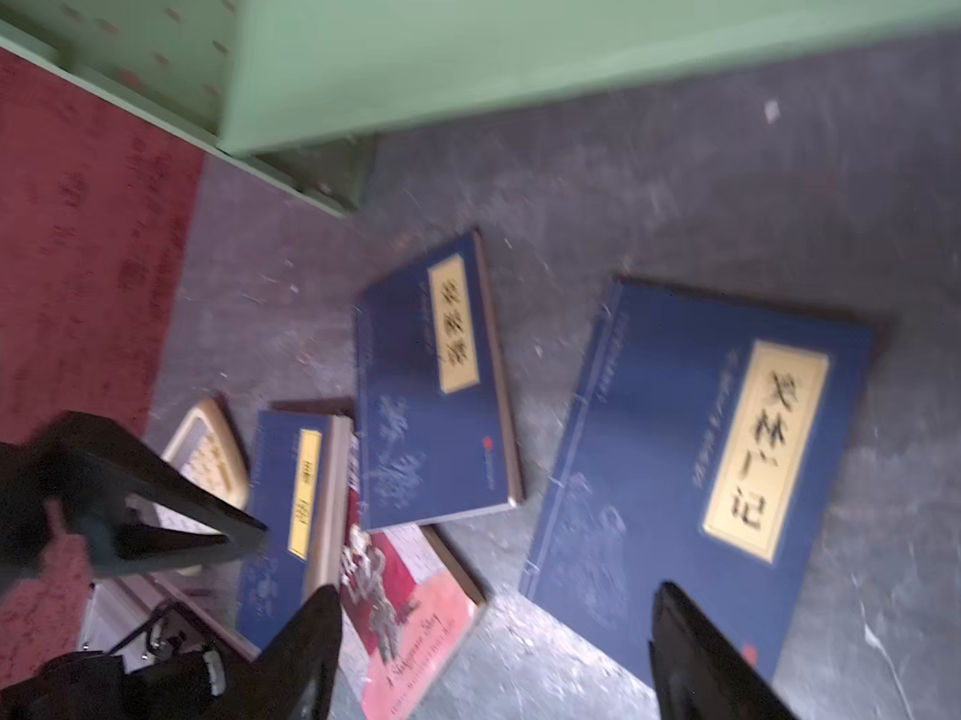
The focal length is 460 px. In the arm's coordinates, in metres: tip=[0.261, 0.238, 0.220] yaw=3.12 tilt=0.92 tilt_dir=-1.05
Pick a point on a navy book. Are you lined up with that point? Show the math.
Navy book: at (719, 390)
Going straight down, the gripper lands at: (680, 542)
Offset right in the image ≈ 0.029 m
Offset up in the image ≈ 0.070 m
Image right, in the arm's axes = (cos(yaw), sin(yaw)) = (cos(3.12), sin(3.12)) = (-1.000, 0.022)
Image up, in the arm's axes = (-sin(yaw), cos(yaw)) = (-0.022, -1.000)
Move = offset right × image right + offset up × image up = 0.029 × (-1.000, 0.022) + 0.070 × (-0.022, -1.000) = (-0.031, -0.069) m
New position = tip + move = (0.261, 0.238) + (-0.031, -0.069) = (0.230, 0.169) m
Distance to move = √((-0.031)² + (-0.069)²) = 0.076 m
Lined up (within 0.02 m)? 0.076 ≥ 0.02, so no
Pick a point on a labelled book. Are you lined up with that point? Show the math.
Labelled book: at (303, 444)
Going straight down, the gripper lands at: (680, 542)
Offset right in the image ≈ -0.281 m
Offset up in the image ≈ 0.062 m
Image right, in the arm's axes = (cos(yaw), sin(yaw)) = (cos(3.12), sin(3.12)) = (-1.000, 0.022)
Image up, in the arm's axes = (-sin(yaw), cos(yaw)) = (-0.022, -1.000)
Move = offset right × image right + offset up × image up = -0.281 × (-1.000, 0.022) + 0.062 × (-0.022, -1.000) = (0.280, -0.068) m
New position = tip + move = (0.261, 0.238) + (0.280, -0.068) = (0.541, 0.170) m
Distance to move = √(0.280² + (-0.068)²) = 0.288 m
Lined up (within 0.02 m)? 0.288 ≥ 0.02, so no
